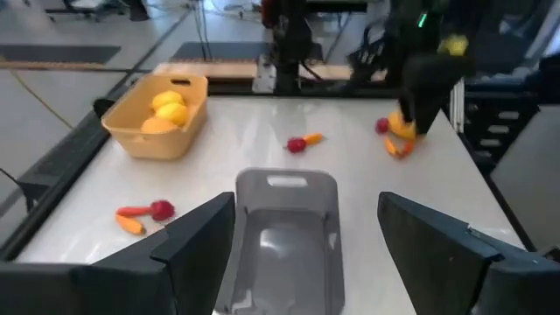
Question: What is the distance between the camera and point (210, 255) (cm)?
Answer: 8.1cm from the camera.

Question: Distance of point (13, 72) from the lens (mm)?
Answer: I'd say 2899mm.

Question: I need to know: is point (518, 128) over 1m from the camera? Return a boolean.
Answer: false

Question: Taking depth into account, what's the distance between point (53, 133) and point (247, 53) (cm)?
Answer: Best guess: 187.6cm.

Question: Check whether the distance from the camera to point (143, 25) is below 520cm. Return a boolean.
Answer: true

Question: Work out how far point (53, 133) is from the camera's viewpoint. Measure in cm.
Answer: 216.1cm from the camera.

